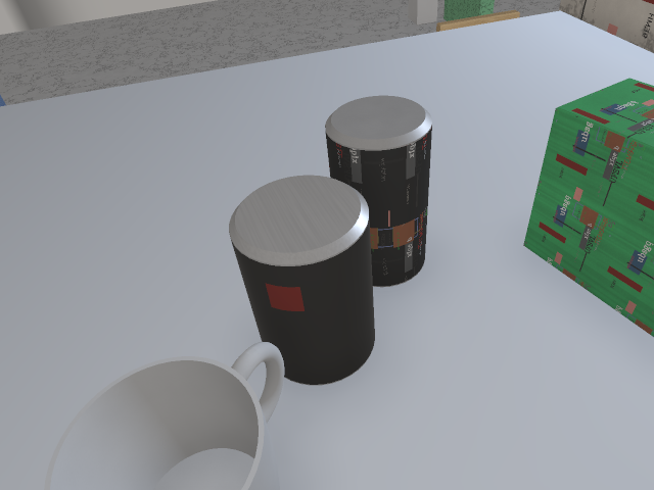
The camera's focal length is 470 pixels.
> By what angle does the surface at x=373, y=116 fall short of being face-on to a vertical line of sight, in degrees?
0 deg
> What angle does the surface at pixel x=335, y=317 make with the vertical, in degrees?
0 deg
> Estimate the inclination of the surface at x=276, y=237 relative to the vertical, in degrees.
90 deg
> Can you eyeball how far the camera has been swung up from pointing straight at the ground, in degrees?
49 deg
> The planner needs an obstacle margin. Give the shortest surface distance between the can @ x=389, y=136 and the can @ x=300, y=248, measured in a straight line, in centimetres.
1.8 cm
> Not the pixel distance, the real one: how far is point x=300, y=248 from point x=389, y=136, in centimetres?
9.3 cm
